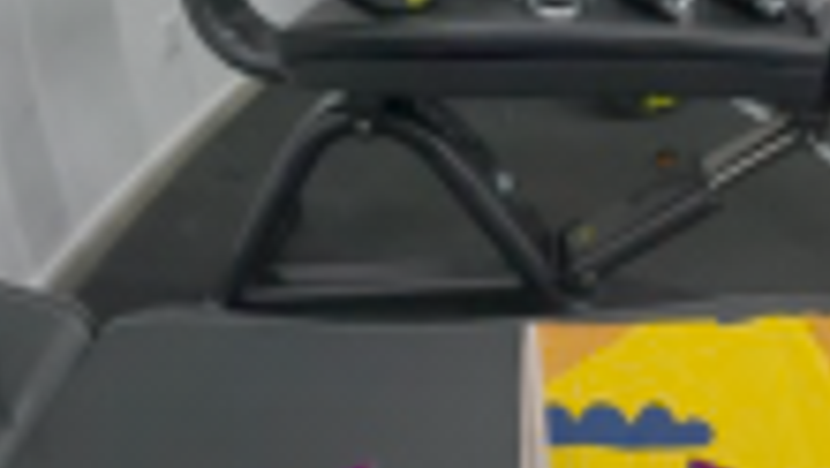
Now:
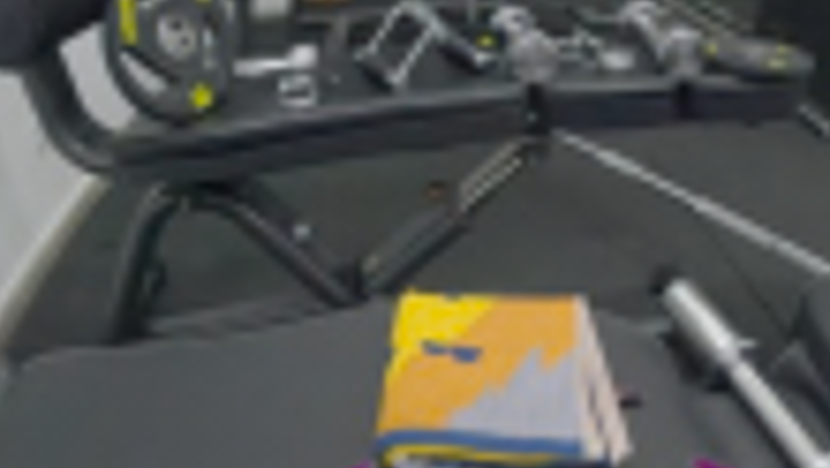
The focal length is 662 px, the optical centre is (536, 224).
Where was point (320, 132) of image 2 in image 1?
[571, 54]
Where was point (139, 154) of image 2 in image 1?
[323, 46]
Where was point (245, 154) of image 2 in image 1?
[473, 68]
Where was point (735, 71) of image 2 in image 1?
out of view
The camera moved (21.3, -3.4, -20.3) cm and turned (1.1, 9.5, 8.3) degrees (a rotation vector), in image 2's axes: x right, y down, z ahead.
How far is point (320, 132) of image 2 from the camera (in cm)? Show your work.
Match in image 1: (571, 54)
Lens distortion: too large to triangulate
Depth by eye ≈ 90.3 cm
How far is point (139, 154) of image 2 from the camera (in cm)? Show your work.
Match in image 1: (323, 46)
Lens distortion: too large to triangulate
Depth by eye ≈ 84.6 cm
